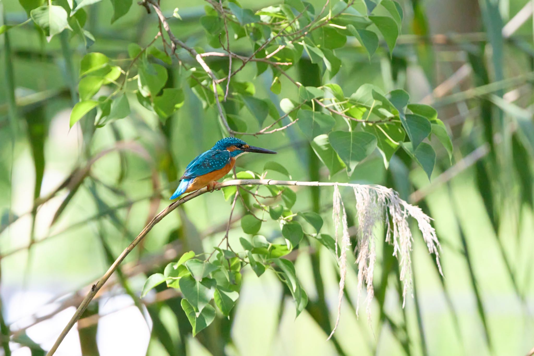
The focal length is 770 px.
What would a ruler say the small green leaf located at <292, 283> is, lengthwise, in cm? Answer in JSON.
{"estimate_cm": 7.6}
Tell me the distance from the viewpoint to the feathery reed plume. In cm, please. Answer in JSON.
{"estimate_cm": 98.1}
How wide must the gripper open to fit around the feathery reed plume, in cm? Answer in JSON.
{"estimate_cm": 13.4}
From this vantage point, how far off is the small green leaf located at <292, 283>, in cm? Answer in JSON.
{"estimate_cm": 105.7}
